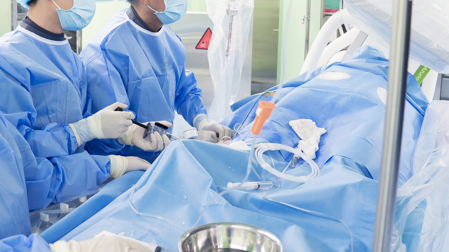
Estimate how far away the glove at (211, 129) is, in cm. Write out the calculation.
Endpoints: (197, 119), (231, 136)
True size ≈ 13.6 cm
Size in pixels = √((231 − 197)² + (136 − 119)²) = 38 px
Focal length ≈ 490 px
Distance = focal length × true size ÷ size in pixels = 490 × 13.6 ÷ 38 = 175.4 cm
